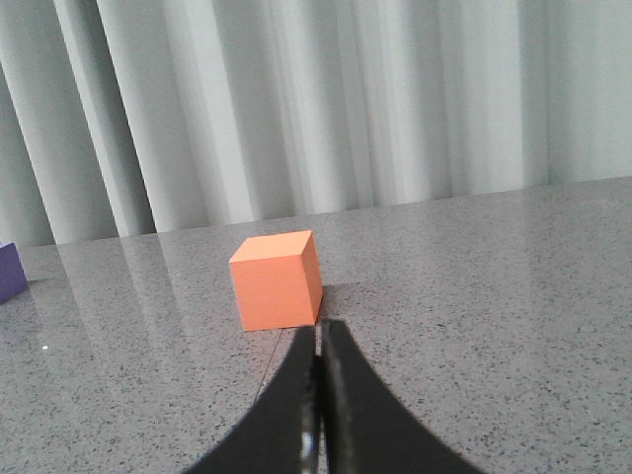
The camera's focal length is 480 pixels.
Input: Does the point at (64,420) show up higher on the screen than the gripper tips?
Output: No.
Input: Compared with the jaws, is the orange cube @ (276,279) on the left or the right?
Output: The orange cube @ (276,279) is positioned to the gripper's left.
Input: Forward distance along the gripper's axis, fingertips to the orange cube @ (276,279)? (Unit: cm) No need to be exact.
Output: Counting only the direction the gripper points, the orange cube @ (276,279) is ahead of the jaw tips by 25 cm.
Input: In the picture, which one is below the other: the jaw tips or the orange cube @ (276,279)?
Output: The jaw tips appear below the orange cube @ (276,279) in the picture.
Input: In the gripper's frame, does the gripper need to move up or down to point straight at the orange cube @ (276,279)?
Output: In the gripper's own frame, pointing straight at the orange cube @ (276,279) requires the gripper to move down.
